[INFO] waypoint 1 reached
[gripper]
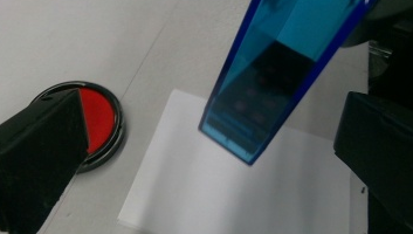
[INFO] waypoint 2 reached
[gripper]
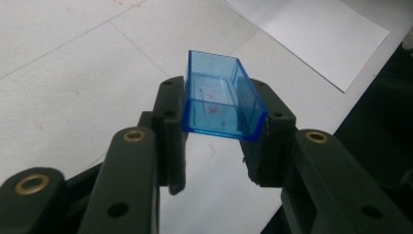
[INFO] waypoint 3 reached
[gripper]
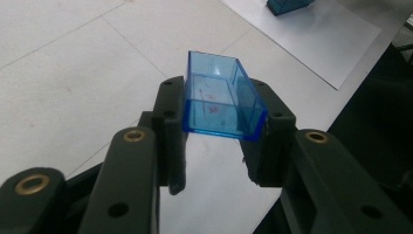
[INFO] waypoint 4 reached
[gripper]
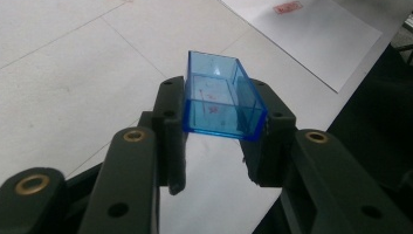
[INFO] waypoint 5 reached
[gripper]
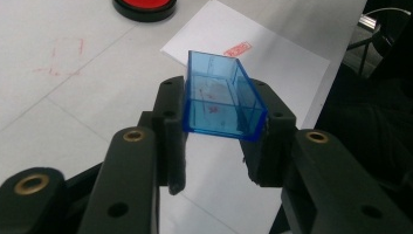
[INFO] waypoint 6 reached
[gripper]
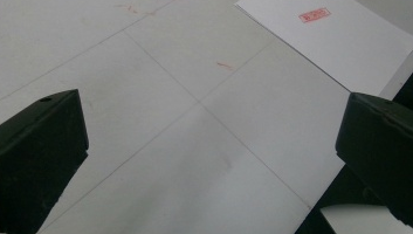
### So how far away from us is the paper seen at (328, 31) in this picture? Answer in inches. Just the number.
9.8

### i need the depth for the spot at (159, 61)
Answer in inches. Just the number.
8.0

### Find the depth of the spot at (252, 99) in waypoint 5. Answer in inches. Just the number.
3.4

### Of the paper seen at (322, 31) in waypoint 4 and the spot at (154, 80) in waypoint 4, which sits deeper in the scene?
paper seen at (322, 31) in waypoint 4

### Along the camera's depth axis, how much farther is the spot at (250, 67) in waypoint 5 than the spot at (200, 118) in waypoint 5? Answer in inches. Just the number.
6.9

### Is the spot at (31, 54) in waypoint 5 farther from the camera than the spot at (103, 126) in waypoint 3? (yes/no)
Yes

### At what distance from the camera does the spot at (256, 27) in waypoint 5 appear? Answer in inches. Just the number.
11.5

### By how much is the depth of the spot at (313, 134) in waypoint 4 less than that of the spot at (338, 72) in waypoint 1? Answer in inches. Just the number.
6.5

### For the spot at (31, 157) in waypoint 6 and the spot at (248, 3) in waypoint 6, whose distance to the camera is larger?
spot at (248, 3) in waypoint 6

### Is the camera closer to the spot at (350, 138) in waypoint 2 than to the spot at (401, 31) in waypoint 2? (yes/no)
Yes

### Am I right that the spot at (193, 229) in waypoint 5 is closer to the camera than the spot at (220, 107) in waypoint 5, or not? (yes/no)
No

